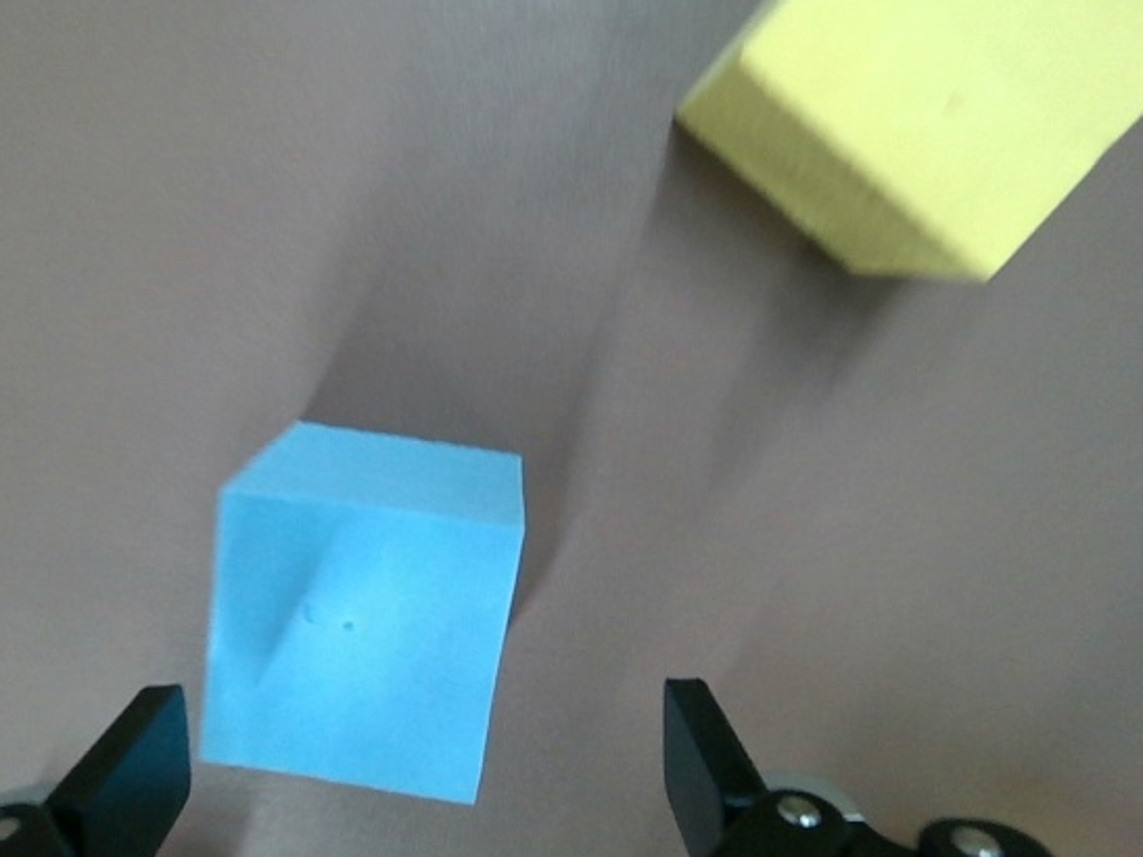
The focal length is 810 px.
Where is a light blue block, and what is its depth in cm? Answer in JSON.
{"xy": [370, 546], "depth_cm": 15.7}
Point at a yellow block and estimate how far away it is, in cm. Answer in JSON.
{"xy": [937, 74], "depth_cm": 13.7}
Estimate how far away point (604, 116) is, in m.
0.196
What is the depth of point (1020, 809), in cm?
22.3
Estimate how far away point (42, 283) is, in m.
0.210
